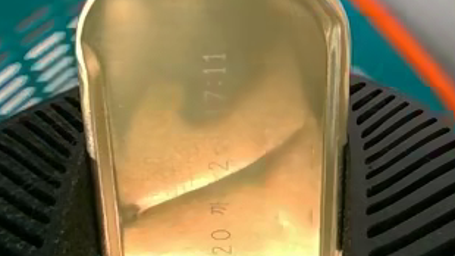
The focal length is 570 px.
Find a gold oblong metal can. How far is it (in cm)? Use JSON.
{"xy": [215, 41], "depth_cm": 10.0}
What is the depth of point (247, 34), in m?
0.100
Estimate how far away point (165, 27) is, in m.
0.099
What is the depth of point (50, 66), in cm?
38.8
